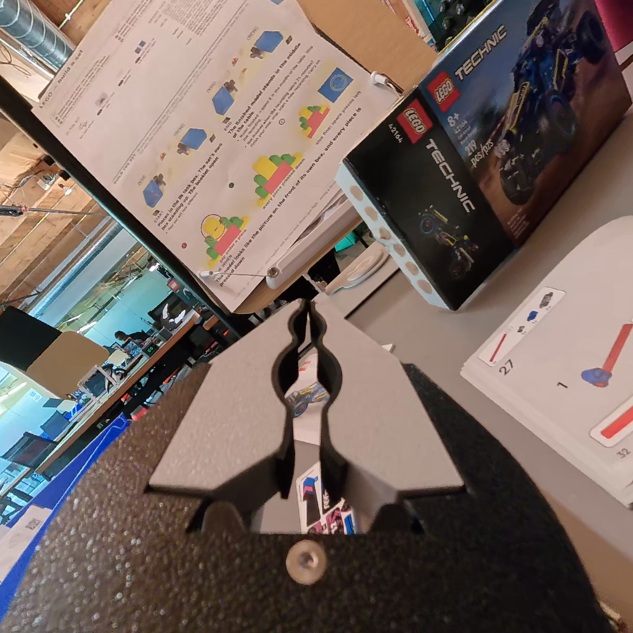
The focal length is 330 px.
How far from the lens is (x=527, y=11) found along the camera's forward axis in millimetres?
253

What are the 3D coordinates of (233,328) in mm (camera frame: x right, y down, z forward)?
(-198, 33, 763)

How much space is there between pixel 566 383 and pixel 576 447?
3.1 centimetres

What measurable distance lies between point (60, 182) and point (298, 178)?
6.308 m

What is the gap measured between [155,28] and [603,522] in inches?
23.87

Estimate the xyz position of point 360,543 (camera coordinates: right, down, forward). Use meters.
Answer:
(0.007, 0.036, 0.050)

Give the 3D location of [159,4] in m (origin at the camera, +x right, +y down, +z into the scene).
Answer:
(-0.198, -0.387, 0.432)

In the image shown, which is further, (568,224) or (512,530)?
(568,224)

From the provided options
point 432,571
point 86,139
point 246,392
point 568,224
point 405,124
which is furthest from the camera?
point 86,139

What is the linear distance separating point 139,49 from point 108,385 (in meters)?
1.779

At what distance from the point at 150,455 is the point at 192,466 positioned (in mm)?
10

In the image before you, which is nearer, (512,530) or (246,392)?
(512,530)

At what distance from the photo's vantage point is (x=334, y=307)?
1.499 ft

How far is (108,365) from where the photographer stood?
194.4cm

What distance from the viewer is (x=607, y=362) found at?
142 millimetres

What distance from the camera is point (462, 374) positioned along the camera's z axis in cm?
20.4

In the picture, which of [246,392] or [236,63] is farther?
[236,63]

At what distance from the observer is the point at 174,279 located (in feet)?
5.499

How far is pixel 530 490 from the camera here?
63 millimetres

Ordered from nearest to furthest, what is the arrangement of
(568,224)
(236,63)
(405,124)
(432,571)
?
(432,571) → (405,124) → (568,224) → (236,63)

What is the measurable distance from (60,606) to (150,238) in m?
0.680

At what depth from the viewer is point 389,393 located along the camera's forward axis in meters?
0.087

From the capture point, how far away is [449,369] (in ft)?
0.706
